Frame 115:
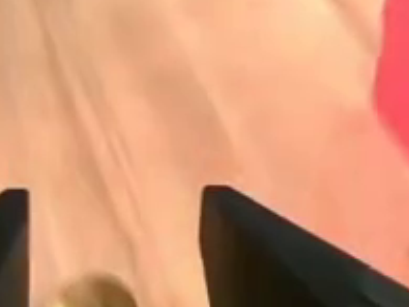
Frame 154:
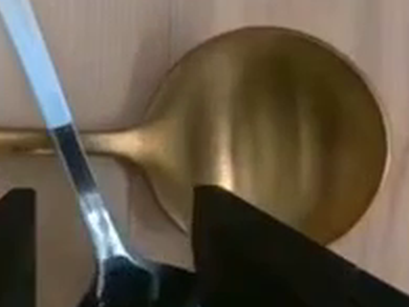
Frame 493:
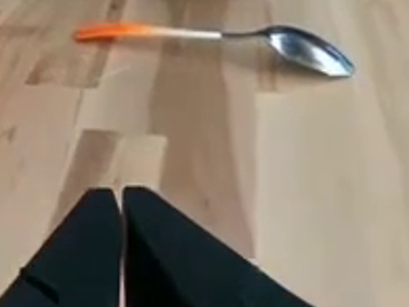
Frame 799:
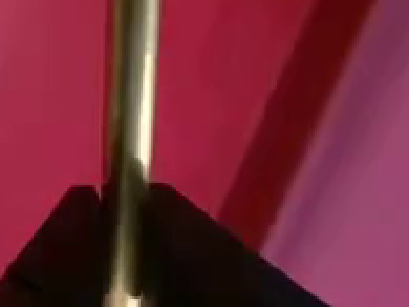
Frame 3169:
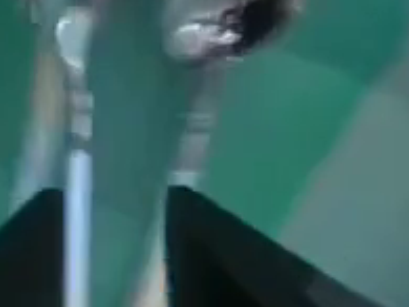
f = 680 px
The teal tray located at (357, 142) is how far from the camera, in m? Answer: 0.193
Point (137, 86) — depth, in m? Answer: 0.168
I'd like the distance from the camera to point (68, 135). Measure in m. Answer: 0.164
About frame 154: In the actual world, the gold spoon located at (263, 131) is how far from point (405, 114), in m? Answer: 0.034
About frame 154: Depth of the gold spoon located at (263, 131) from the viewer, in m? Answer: 0.122
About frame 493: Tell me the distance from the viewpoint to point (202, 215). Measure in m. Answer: 0.311
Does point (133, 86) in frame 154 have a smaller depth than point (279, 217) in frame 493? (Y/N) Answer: Y
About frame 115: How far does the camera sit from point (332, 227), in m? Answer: 0.300
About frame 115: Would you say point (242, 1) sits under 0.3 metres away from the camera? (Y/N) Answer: N
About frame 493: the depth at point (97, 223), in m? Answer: 0.089
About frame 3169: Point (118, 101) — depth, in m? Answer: 0.167
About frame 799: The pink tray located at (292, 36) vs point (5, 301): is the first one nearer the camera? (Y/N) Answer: N
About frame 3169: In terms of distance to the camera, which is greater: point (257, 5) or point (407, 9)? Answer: point (407, 9)
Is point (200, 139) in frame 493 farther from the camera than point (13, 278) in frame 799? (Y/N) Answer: Y
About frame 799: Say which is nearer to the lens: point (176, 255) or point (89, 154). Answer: point (176, 255)
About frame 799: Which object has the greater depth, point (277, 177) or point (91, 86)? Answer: point (277, 177)
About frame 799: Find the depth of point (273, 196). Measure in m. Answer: 0.203
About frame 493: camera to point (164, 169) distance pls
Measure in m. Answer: 0.336
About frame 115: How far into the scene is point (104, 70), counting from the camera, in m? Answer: 0.340
